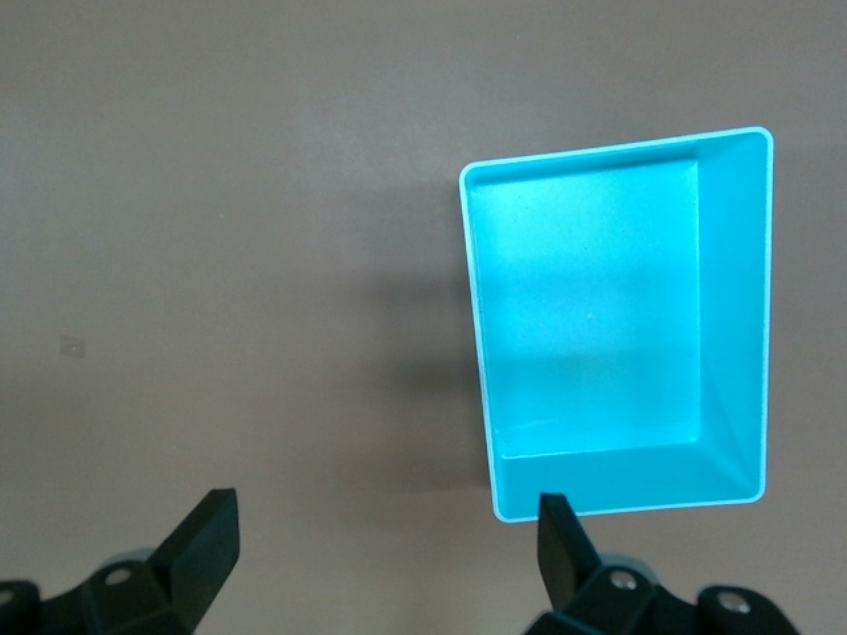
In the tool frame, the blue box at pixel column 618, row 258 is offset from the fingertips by twenty centimetres right, eight centimetres up and thirty-five centimetres forward.
